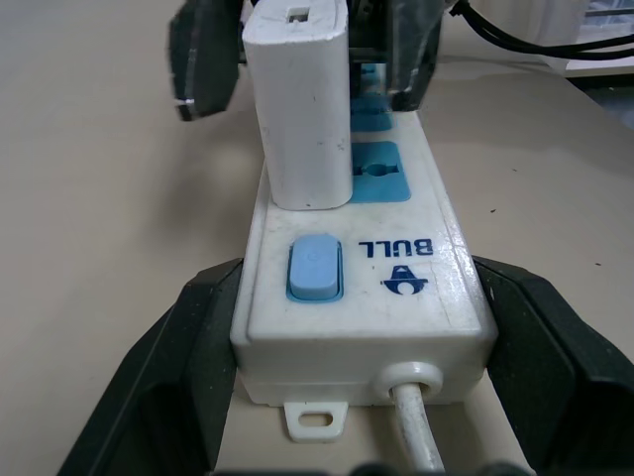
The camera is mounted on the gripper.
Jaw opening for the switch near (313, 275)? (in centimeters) That'd be about 1.1 centimeters.
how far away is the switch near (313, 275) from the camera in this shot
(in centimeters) It's about 8.8 centimeters away.
